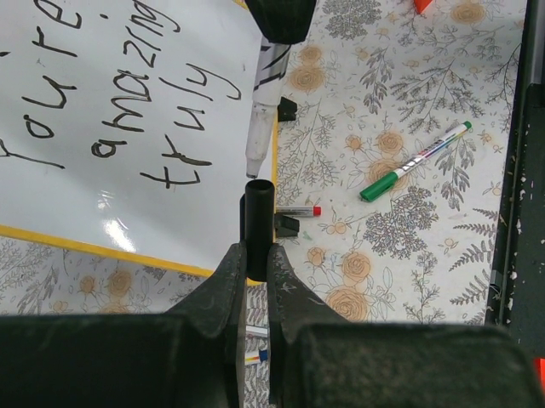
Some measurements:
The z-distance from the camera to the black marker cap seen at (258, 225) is 0.137 m.
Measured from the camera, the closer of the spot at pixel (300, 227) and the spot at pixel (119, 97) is the spot at pixel (119, 97).
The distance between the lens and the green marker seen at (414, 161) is 0.384 m.
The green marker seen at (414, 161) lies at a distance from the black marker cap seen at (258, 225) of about 0.295 m.
